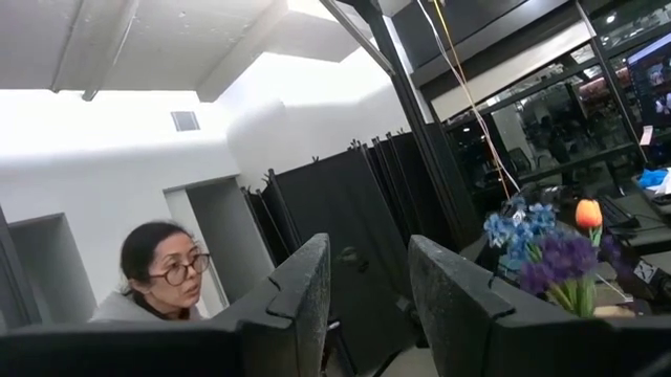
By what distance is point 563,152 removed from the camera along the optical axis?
133.18 inches

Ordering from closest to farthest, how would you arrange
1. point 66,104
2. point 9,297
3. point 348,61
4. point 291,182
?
point 9,297 → point 291,182 → point 66,104 → point 348,61

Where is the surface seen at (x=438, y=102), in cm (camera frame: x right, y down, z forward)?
(105.8, -95.1, 371.5)

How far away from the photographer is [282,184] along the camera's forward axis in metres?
2.63

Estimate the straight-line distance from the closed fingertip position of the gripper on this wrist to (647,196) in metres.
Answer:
1.58

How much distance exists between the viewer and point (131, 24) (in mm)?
2606

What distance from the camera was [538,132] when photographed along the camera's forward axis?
3.47 metres

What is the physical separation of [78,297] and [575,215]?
11.185ft

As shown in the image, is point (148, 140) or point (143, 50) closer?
point (143, 50)

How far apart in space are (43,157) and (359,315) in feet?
9.53

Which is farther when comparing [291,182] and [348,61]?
[348,61]

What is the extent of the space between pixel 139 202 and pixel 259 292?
3.63 metres

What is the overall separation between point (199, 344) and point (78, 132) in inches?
150.26

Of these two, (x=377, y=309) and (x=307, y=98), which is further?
(x=307, y=98)

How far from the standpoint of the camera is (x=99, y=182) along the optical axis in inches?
117.66

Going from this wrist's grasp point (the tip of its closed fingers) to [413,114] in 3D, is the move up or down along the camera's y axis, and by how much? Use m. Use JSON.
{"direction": "up", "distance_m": 0.223}

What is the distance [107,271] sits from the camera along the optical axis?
110.95 inches

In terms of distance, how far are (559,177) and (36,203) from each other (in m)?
4.69

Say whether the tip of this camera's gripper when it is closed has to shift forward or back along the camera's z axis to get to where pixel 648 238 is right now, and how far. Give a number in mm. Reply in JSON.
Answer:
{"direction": "forward", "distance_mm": 956}

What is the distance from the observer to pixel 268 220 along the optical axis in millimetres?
2994

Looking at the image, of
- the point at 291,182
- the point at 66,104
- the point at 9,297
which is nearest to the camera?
the point at 9,297

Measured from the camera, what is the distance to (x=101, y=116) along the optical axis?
10.402ft

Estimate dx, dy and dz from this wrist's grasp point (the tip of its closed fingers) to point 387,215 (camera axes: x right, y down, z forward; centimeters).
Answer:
(38.2, 21.1, 284.6)

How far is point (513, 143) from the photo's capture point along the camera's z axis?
358.9 centimetres

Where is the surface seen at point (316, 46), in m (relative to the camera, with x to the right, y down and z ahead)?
(-0.281, -1.533, 3.646)

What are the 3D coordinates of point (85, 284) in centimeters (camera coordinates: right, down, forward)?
(-206.9, 77.0, 270.3)

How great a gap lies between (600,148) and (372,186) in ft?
7.40
